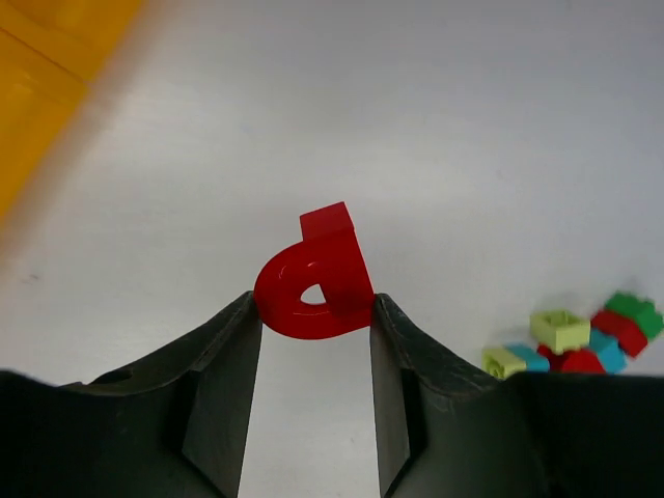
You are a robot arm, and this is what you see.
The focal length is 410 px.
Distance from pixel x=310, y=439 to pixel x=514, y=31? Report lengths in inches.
13.5 inches.
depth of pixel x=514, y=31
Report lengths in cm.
28.3 centimeters.
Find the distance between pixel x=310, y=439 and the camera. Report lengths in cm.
32.6 centimeters.
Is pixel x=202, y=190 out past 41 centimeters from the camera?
No.
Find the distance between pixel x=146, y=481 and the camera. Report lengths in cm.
6.5 centimeters.
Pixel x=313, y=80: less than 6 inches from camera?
No.
